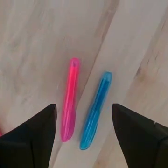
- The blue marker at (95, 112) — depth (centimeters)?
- 15.8 cm
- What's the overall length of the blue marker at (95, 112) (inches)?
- 3.5 in
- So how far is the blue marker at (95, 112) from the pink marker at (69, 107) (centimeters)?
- 2.8 cm
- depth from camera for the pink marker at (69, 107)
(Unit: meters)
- 0.154 m
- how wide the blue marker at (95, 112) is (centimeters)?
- 1.2 cm
